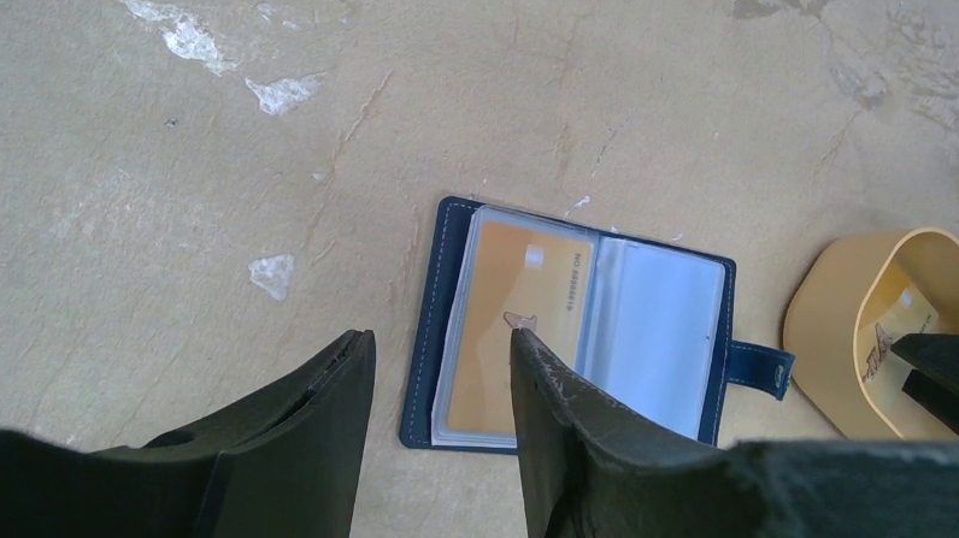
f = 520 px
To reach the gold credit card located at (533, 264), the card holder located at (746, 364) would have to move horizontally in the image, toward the left.
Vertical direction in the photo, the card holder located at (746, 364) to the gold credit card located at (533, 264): up.
